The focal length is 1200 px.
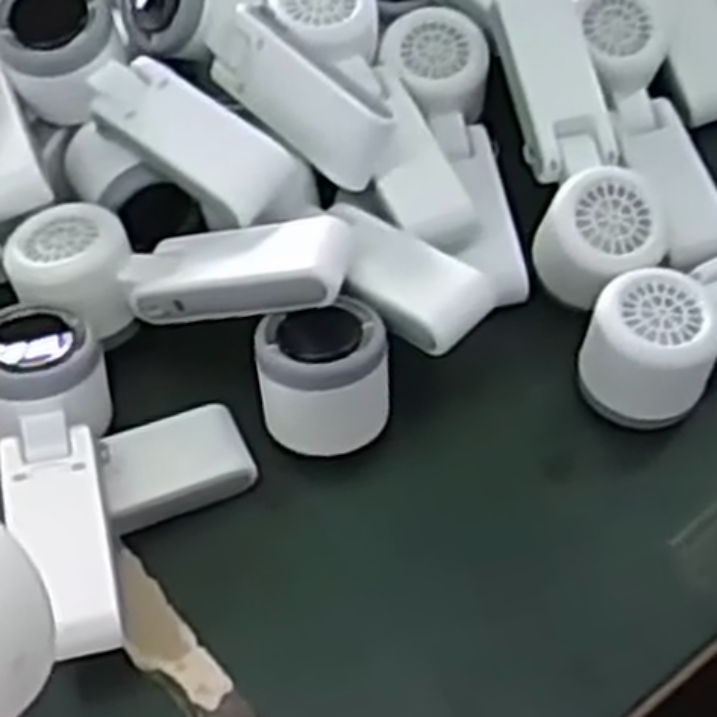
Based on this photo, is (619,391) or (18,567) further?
(619,391)

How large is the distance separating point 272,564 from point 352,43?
26.4 centimetres

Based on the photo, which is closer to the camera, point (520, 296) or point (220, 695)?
point (220, 695)

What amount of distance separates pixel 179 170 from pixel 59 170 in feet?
0.30

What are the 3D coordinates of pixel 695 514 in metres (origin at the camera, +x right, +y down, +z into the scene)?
(0.151, 0.070, 0.535)

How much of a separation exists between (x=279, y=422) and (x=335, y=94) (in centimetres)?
15.3

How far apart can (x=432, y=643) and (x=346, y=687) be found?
44mm

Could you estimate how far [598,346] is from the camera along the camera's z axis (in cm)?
54.2

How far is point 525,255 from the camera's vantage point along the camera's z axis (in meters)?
0.60

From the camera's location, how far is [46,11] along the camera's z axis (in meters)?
0.58

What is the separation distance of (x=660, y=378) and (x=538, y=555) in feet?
0.32

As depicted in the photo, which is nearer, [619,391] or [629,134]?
[619,391]

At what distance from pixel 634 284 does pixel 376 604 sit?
0.607 feet

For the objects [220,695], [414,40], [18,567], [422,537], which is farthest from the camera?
[414,40]

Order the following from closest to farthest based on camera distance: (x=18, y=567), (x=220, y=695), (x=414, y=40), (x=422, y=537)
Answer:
1. (x=18, y=567)
2. (x=220, y=695)
3. (x=422, y=537)
4. (x=414, y=40)

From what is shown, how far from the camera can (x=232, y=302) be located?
0.54m

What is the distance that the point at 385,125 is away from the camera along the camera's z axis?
22.16 inches

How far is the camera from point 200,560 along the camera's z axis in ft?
1.75

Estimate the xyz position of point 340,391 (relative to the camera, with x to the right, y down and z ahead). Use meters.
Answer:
(-0.008, 0.015, 0.544)

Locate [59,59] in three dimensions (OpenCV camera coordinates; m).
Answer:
(-0.141, -0.140, 0.578)

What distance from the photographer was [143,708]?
496 mm

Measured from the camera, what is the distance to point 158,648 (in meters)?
0.51

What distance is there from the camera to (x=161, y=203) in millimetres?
622
